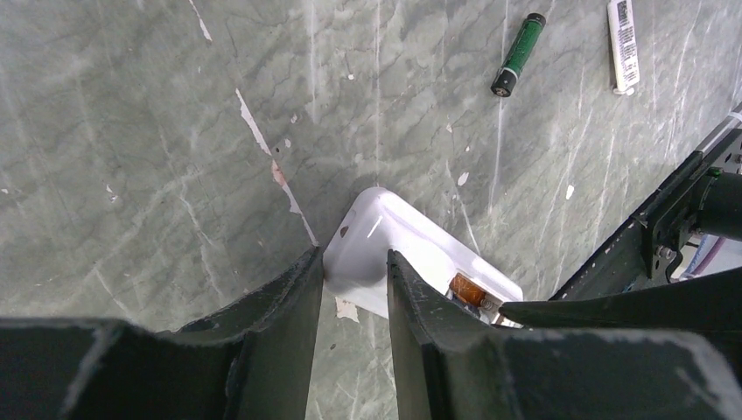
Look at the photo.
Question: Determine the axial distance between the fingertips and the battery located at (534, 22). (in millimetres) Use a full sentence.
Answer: Only counting the approach direction, the battery located at (534, 22) is forward of the fingertip plane by 111 mm.

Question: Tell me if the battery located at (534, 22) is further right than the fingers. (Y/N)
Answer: Y.

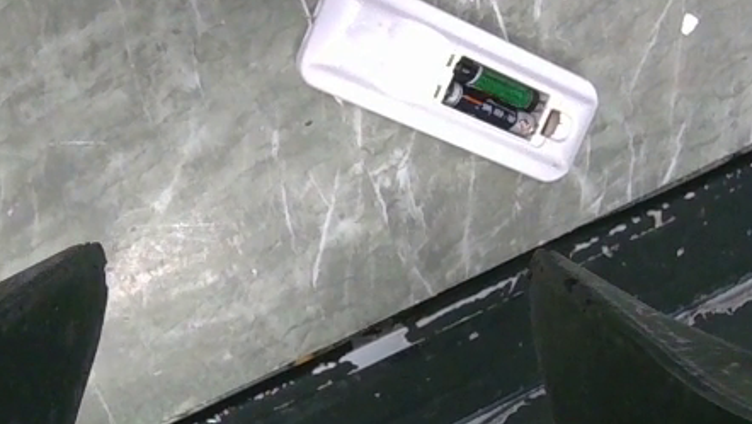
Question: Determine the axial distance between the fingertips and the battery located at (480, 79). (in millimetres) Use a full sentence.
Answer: Only counting the approach direction, the battery located at (480, 79) is forward of the fingertip plane by 142 mm.

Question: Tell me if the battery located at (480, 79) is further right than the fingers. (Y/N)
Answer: Y.

